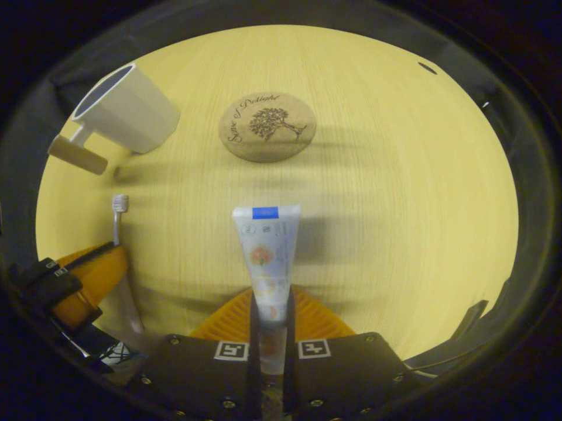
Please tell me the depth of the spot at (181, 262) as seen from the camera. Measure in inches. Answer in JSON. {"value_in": 5.6}
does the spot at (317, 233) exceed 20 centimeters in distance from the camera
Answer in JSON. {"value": false}
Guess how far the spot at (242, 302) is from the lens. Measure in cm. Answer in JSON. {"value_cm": 10.9}
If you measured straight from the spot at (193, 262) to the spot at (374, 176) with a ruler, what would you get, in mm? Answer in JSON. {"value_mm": 180}
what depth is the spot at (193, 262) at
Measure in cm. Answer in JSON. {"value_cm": 14.3}
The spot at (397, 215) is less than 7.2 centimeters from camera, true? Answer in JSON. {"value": false}
